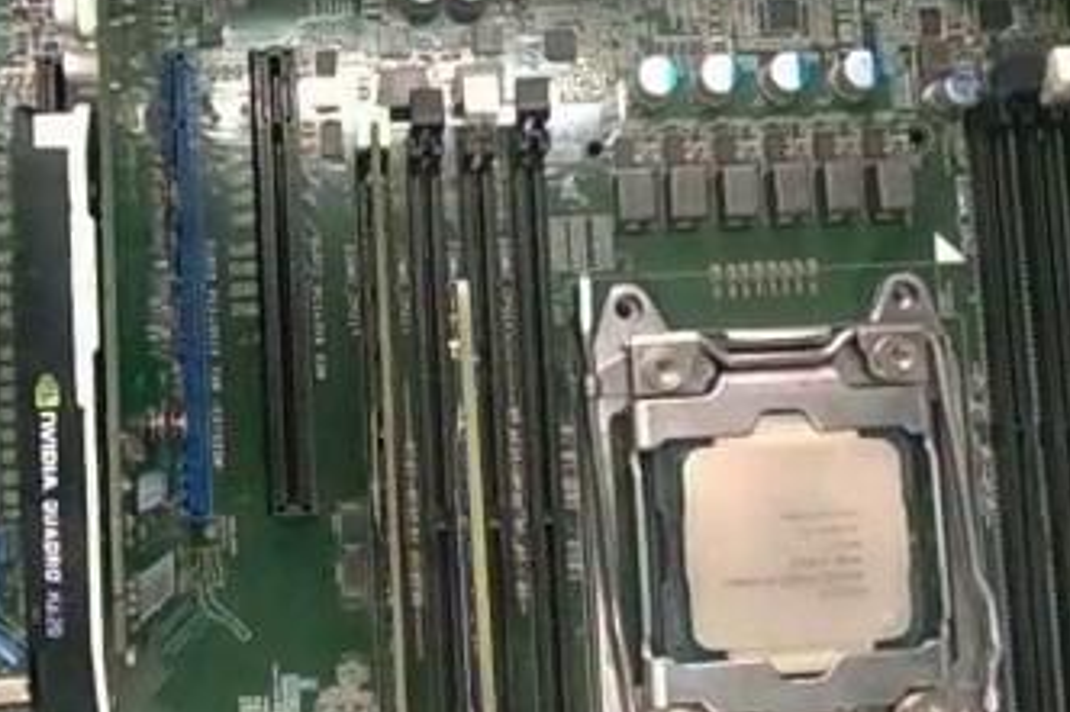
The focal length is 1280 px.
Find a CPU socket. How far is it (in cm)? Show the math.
Pixel: (794, 536)
Edges: (592, 554), (974, 528)
Size in pixels = √((974 − 592)² + (554 − 528)²) = 383 px
Real size ≈ 7.6 cm
Depth = focal length × real size ÷ size in pixels = 1280 × 7.6 ÷ 383 = 25.4 cm
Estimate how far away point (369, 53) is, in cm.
25.6
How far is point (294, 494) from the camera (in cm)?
24.4
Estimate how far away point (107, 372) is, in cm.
17.8
